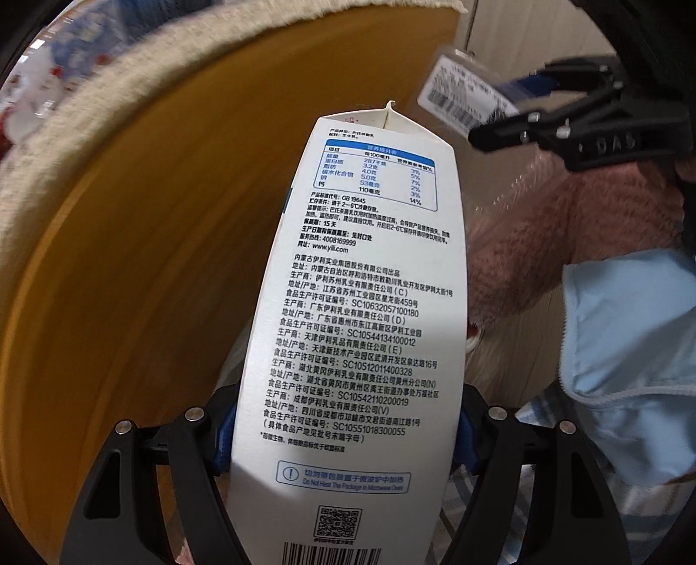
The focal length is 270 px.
farther item, point [390, 136] vs point [325, 271] = point [390, 136]
camera depth of point [388, 301] (meters) = 0.085
point [263, 488] range from camera (meters) = 0.063
